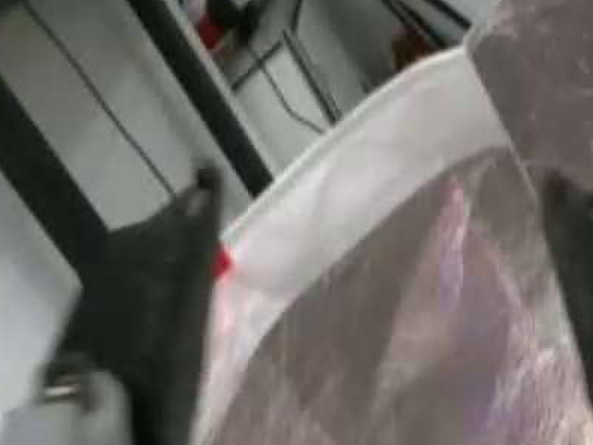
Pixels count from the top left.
Input: Taking pixel <439, 372> as the reference, how far behind it is pixel <166, 142> in depth (centimetres)?
Output: Approximately 100.2 cm
Input: Quick one: depth of pixel <45, 120> (centimetres)?
Output: Approximately 97.9 cm
Input: how much behind pixel <483, 54> is pixel <456, 348>
Answer in centimetres.
Output: Approximately 4.7 cm
